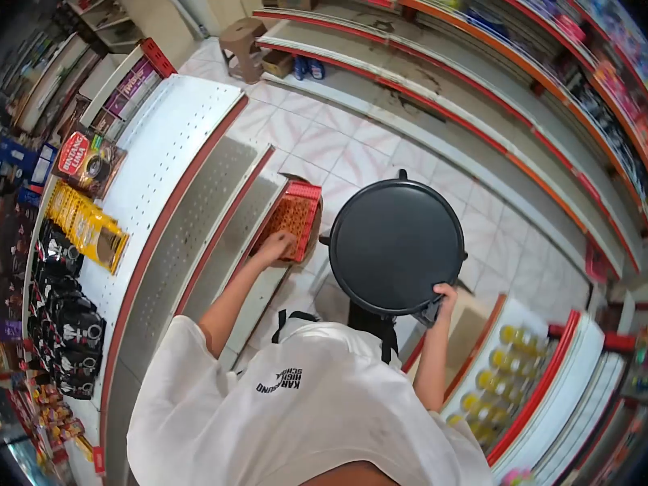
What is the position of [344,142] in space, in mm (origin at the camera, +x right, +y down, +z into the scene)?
(135, -647, 1516)

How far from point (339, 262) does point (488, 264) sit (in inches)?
56.20

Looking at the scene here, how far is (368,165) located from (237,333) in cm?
122.5

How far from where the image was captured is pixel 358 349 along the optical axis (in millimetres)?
503

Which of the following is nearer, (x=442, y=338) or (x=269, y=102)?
(x=442, y=338)

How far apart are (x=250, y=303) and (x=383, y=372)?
36.33 inches

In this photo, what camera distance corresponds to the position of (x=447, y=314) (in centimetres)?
48.3

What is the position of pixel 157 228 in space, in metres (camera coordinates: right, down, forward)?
(-0.316, -0.027, 0.397)

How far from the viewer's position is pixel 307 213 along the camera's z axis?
3.792ft

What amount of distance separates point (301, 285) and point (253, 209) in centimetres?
61.8

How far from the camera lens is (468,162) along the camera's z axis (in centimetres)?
145.7

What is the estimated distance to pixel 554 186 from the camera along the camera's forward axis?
3.244 feet

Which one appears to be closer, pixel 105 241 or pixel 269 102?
pixel 105 241

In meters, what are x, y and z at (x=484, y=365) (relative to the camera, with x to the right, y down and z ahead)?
(0.519, 0.394, 0.612)

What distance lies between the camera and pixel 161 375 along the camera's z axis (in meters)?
0.203

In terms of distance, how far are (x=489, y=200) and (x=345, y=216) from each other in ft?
4.816

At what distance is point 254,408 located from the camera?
7.97 inches

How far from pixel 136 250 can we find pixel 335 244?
0.413m

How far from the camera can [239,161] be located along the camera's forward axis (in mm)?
649

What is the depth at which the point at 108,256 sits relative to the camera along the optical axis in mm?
371

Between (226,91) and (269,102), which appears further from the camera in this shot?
(269,102)
